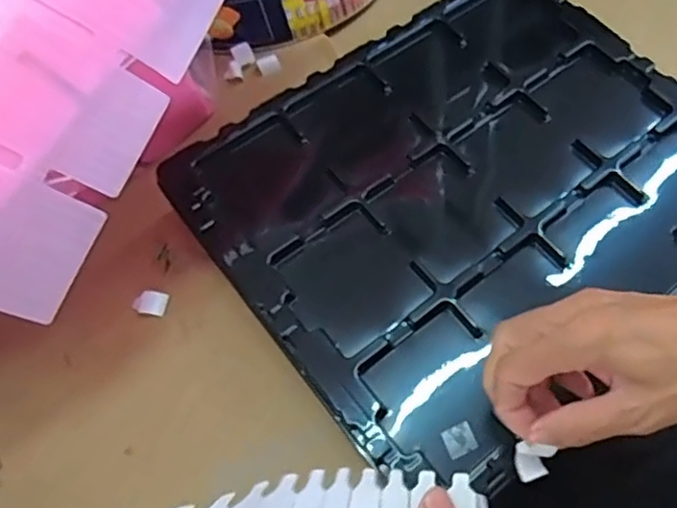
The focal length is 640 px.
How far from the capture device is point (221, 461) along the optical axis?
477 millimetres

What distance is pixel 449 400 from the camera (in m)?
0.413

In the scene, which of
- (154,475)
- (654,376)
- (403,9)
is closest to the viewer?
(654,376)

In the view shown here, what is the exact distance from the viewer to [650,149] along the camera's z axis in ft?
1.573

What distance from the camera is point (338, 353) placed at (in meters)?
0.435

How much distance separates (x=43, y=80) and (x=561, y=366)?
12.86 inches

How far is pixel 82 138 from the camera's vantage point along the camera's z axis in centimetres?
41.5

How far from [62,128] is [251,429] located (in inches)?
9.13

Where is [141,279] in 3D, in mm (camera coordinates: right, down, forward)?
(-148, 21, 549)

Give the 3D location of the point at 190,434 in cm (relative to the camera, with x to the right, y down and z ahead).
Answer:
(-9.9, 12.8, 48.7)

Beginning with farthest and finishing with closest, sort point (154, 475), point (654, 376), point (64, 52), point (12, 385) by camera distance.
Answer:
point (12, 385) → point (154, 475) → point (64, 52) → point (654, 376)

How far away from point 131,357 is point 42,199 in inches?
6.29

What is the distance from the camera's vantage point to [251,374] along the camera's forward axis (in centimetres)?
50.0

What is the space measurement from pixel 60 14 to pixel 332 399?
0.902 feet

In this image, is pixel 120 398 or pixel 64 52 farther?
pixel 120 398

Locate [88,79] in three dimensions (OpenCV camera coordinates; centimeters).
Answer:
(-13.9, -10.2, 41.3)

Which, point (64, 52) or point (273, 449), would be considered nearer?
point (64, 52)

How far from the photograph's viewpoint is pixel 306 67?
61.6 cm

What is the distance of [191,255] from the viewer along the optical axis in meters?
0.545

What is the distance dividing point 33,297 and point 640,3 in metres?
0.576

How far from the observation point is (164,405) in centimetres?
50.0

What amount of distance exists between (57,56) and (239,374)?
0.238 meters

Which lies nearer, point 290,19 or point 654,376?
point 654,376
